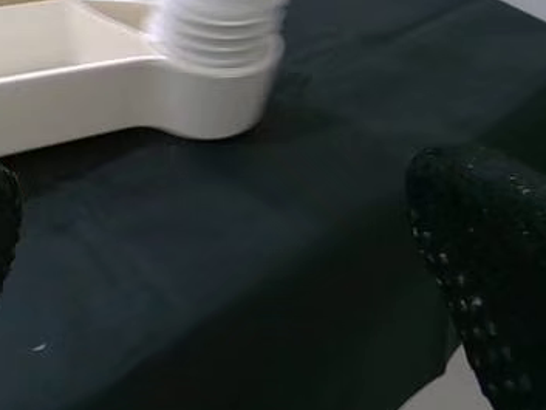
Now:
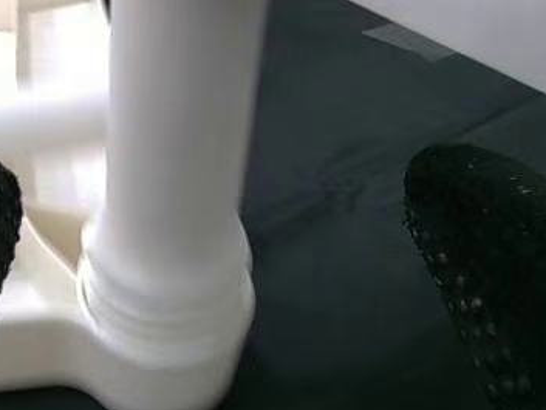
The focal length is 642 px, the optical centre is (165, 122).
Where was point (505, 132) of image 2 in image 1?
[451, 31]
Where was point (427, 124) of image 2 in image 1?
[379, 25]
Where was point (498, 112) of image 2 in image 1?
[445, 11]
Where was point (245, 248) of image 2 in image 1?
moved
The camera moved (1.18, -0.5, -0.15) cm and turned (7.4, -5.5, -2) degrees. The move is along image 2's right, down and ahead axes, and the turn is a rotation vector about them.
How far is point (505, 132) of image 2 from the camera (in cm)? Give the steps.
Same point in image 1: (451, 31)
Lens distortion: small
Corrected for the turn = (451, 31) rotated by (-7.4, 5.5, 2) degrees = (527, 124)
Shift in x = 527 - 505 = 22 px
Pixels from centre = 527 - 165 = 362 px
Depth = (focal length * move right - pixels from centre * move ahead) / shift = (642 * 1.18 - 362 * (-0.15)) / 22 = (757.56 - (-54.3)) / 22 = 811.86 / 22 = 36.9 cm
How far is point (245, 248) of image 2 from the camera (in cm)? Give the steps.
Same point in image 1: it moved, so can't triangulate
Depth by eye: about 19.6 cm
